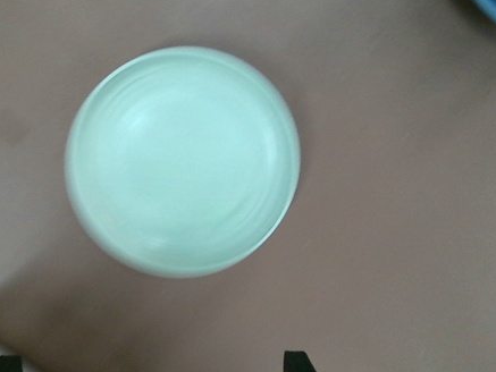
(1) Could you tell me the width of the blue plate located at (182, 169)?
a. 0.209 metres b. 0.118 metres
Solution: a.
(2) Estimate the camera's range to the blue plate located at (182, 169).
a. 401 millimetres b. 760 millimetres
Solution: a.
